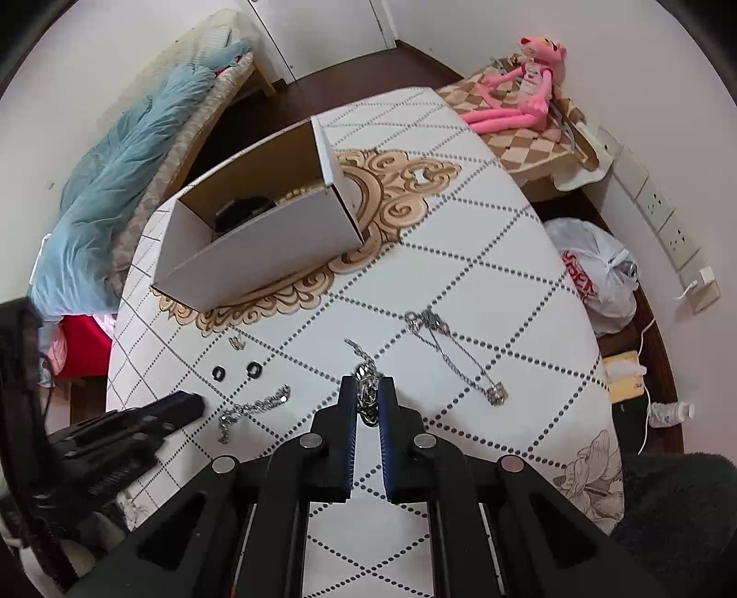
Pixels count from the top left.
Query: Is pixel (236, 441) further back in the scene than pixel (520, 417)? Answer yes or no.
Result: yes
Query: What is the true 3D distance from pixel (520, 417) to pixel (499, 345)? Answer in a sentence.
Result: The distance from pixel (520, 417) to pixel (499, 345) is 4.9 cm.
Query: camera to pixel (499, 345) distance pls
Answer in a sentence.
Result: The distance from the camera to pixel (499, 345) is 16.7 cm.
Query: Judging from the image, how far is pixel (600, 417) from pixel (555, 400)? Answer in a sentence.
Result: In the real scene, pixel (600, 417) and pixel (555, 400) are separated by 3.8 cm, point to point.
Query: camera to pixel (268, 285) longer than camera to pixel (478, 446)? Answer yes or no.
Result: yes
